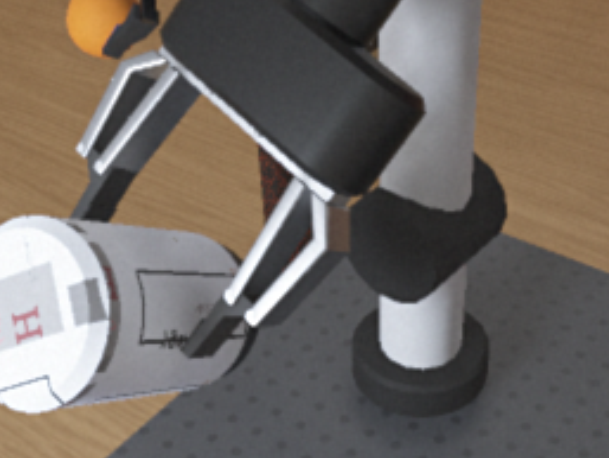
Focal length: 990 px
From where this photo was taken, how far away is the point at <382, 48> (inches)? 25.1
depth of the jar near <93, 312>
In inches, please. 16.7
At what distance from the camera does the point at <95, 347> appear (inches)? 16.8
